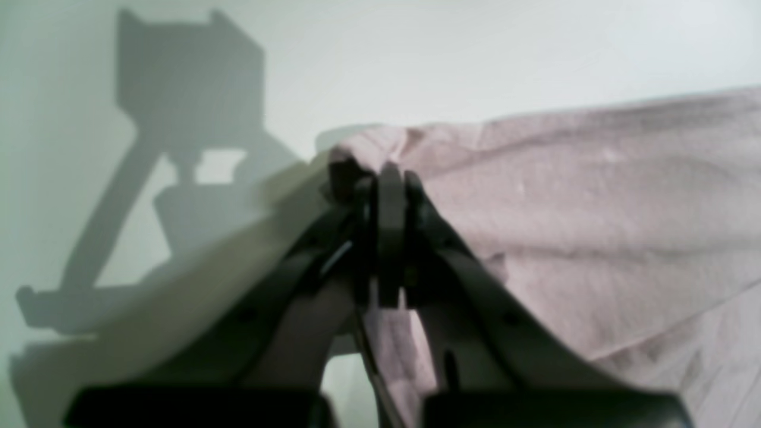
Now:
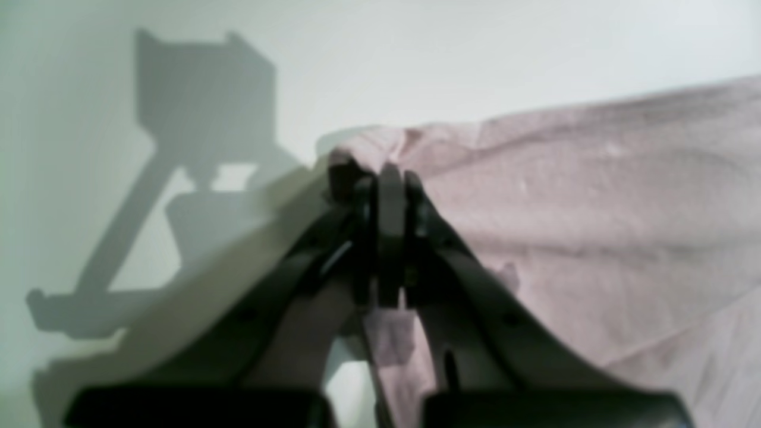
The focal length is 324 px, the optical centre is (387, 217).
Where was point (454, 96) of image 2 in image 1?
[486, 75]
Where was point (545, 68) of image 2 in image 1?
[574, 52]
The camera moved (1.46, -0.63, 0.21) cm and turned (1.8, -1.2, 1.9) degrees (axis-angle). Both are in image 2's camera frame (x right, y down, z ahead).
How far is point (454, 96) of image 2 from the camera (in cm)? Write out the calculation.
Match in image 1: (486, 75)
Lens distortion: small
Without the rotation = (486, 75) rotated by (-1.8, 1.2, -1.9) degrees = (488, 83)
Parallax in x = 488 - 454 = 34 px
Pixels from centre = 488 - 387 = 101 px
Depth = (focal length * move right - pixels from centre * move ahead) / parallax = (324 * 1.46 - 101 * 0.21) / 34 = (473.04 - 21.21) / 34 = 451.83 / 34 = 13.3 cm
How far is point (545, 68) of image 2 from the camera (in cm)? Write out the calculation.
Match in image 1: (574, 52)
Lens distortion: small
Without the rotation = (574, 52) rotated by (-1.8, 1.2, -1.9) degrees = (575, 57)
Parallax in x = 575 - 545 = 30 px
Pixels from centre = 575 - 387 = 188 px
Depth = (focal length * move right - pixels from centre * move ahead) / parallax = (324 * 1.46 - 188 * 0.21) / 30 = (473.04 - 39.48) / 30 = 433.56 / 30 = 14.5 cm
